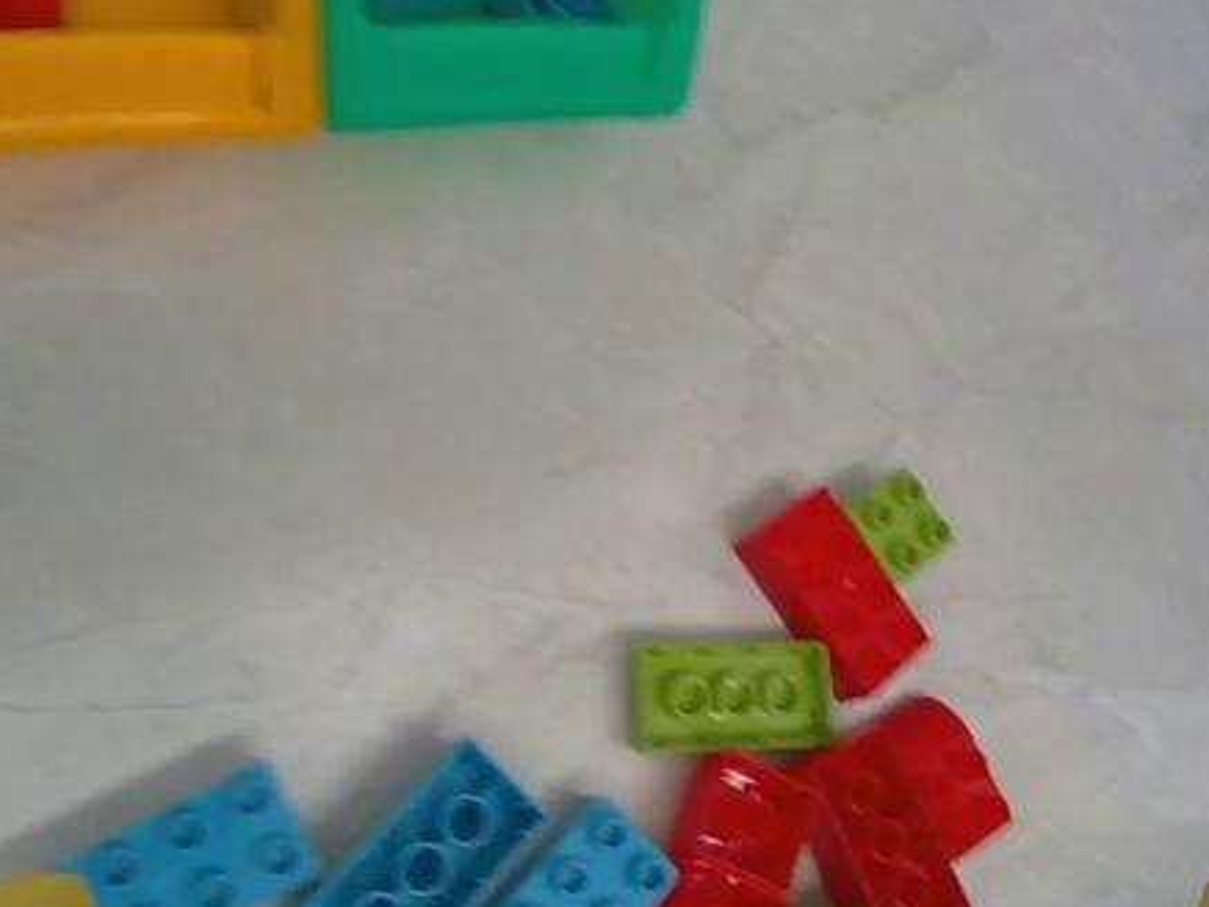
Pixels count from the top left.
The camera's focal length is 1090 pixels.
- Sweeping a sheet leftward across the whole view, which ends up covered first: the lime brick near (704, 695) or the blue lego near (219, 855)?
- The lime brick
- To carry something from the lime brick near (704, 695) over to the blue lego near (219, 855), which direction in the camera image does the arm travel, right or left?
- Left
- Picture a shutter sliding up over the image from the bottom. Which gets covered first: the lime brick near (704, 695) or the blue lego near (219, 855)?
- The blue lego
